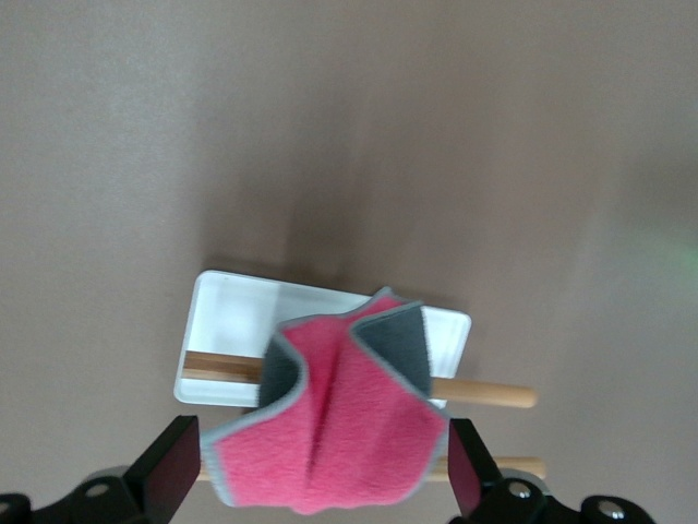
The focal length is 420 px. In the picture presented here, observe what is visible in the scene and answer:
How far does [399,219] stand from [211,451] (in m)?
0.232

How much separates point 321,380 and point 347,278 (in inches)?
5.27

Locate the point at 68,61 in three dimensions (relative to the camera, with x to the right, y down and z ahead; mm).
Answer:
(-176, -127, 259)

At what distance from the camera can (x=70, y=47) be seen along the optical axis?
25.8 centimetres

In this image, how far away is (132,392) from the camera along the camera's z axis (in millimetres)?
319

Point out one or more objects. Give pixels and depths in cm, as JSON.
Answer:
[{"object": "cloth", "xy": [328, 427], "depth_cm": 21.7}, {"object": "white tray", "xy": [230, 318], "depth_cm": 32.5}]

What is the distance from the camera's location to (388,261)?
0.360 meters

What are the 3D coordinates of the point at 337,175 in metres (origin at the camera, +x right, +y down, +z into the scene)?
(-0.012, -0.071, 0.329)

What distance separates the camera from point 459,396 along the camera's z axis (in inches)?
11.23

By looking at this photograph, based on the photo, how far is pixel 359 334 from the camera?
25.1 centimetres

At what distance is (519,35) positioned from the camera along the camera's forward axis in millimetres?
349

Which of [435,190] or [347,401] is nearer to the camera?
[347,401]

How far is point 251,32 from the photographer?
0.287 m

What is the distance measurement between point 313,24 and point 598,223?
32.9cm

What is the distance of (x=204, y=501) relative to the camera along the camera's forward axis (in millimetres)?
358

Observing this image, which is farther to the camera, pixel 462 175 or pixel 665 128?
pixel 665 128

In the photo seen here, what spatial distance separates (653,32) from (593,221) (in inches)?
7.03

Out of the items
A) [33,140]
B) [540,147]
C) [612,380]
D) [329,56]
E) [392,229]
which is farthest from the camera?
[612,380]
